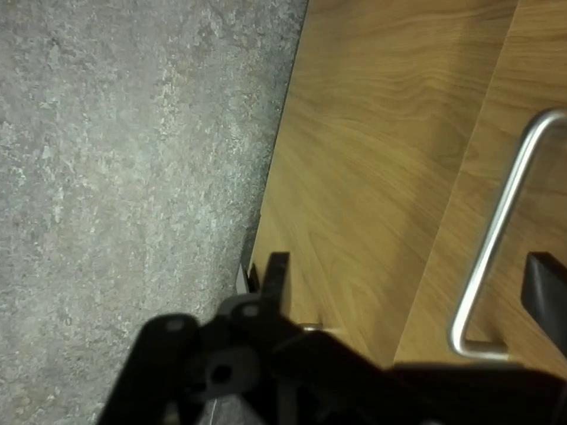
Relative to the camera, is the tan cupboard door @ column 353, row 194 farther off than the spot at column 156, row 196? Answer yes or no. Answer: no
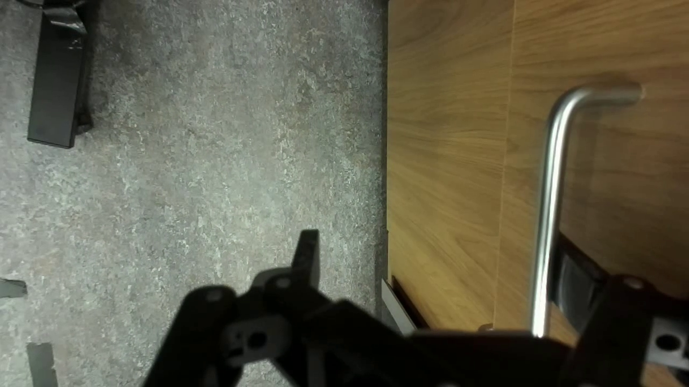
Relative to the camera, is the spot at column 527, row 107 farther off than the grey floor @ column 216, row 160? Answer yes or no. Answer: no
